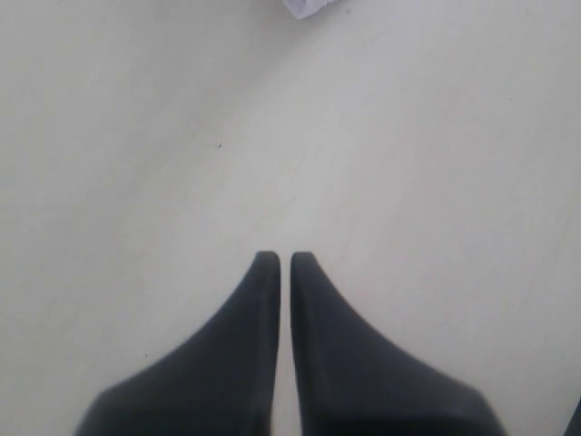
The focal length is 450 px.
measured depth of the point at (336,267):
37.5 centimeters
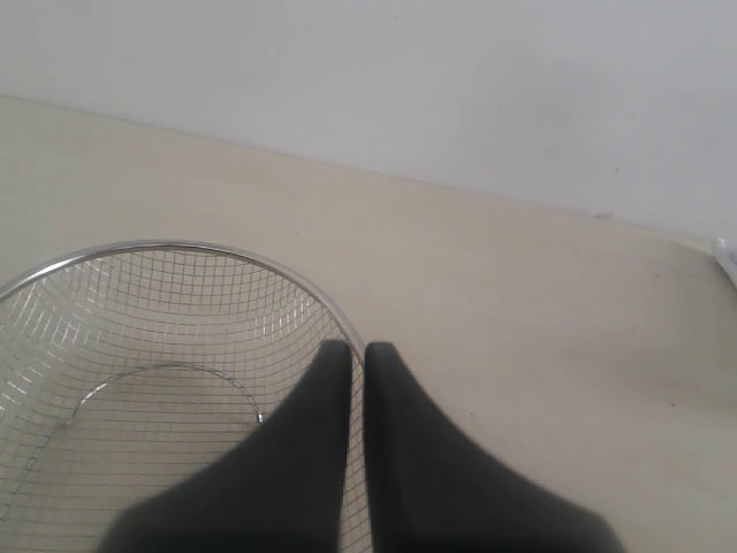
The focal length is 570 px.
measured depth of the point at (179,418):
34.2 centimeters
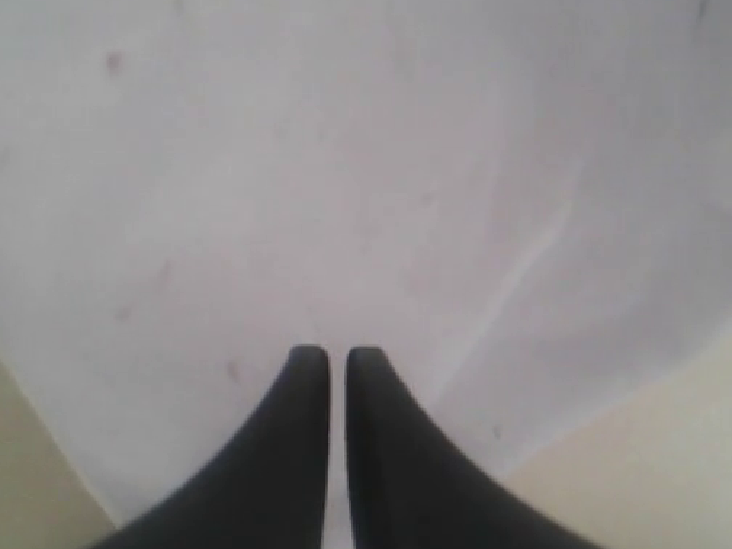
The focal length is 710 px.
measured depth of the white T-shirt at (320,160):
17.6 centimeters
